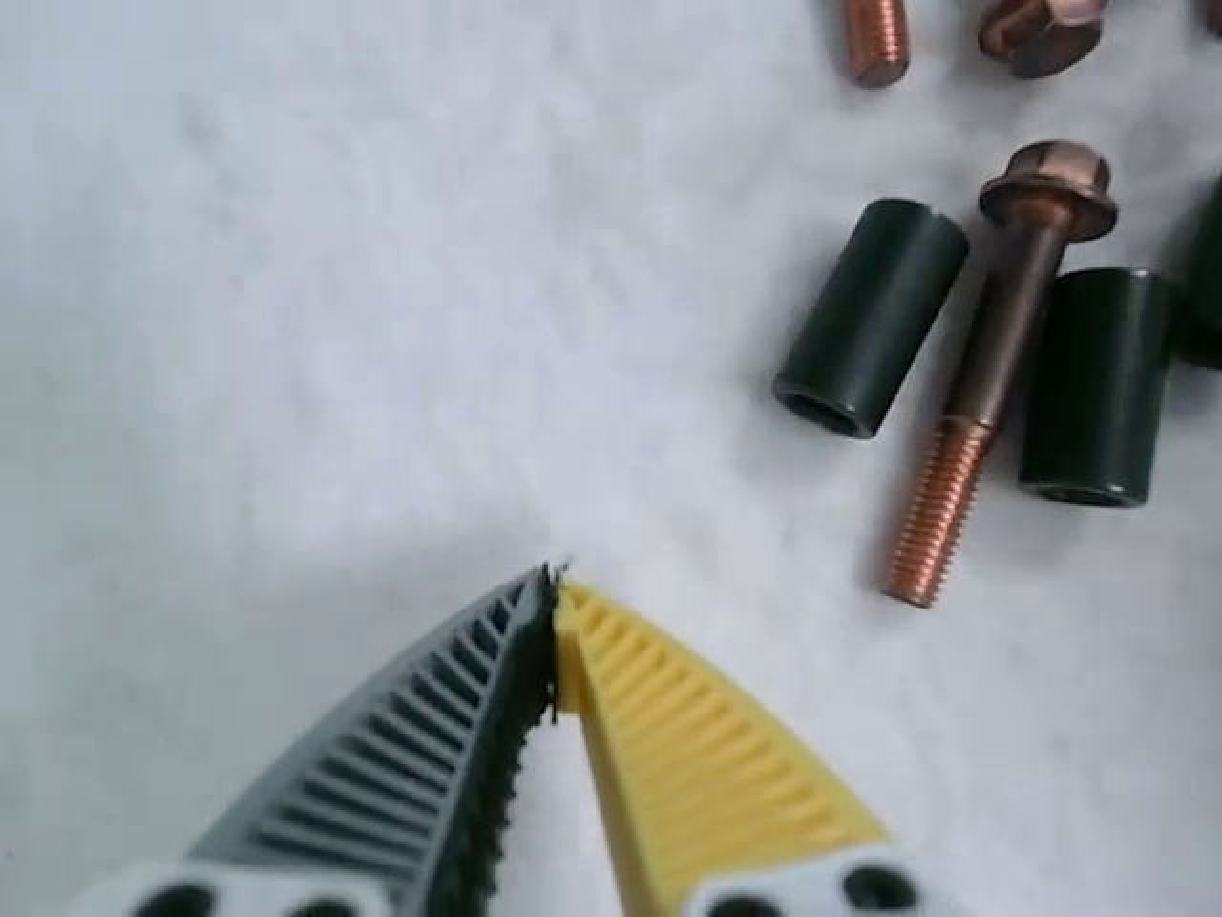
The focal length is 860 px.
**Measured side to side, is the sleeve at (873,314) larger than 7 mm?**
Yes.

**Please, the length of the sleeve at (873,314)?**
Probably 37 mm.

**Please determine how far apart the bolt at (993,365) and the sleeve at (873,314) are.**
Roughly 21 mm in a straight line.

